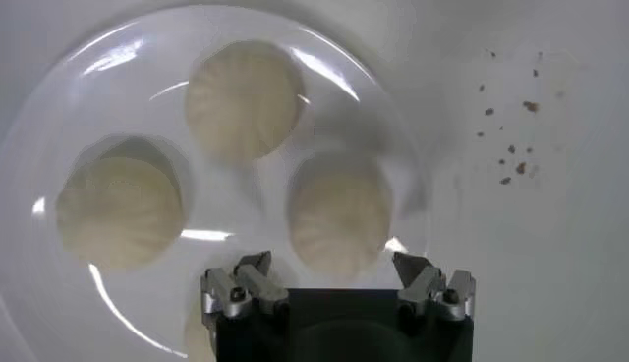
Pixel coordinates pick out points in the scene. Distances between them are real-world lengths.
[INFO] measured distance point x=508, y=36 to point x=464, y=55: 4.3 centimeters
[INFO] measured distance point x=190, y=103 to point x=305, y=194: 11.2 centimeters
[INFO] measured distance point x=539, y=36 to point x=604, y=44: 6.3 centimeters
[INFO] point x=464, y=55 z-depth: 27.1 centimeters
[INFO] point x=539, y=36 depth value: 27.7 centimeters
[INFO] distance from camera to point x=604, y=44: 28.4 centimeters
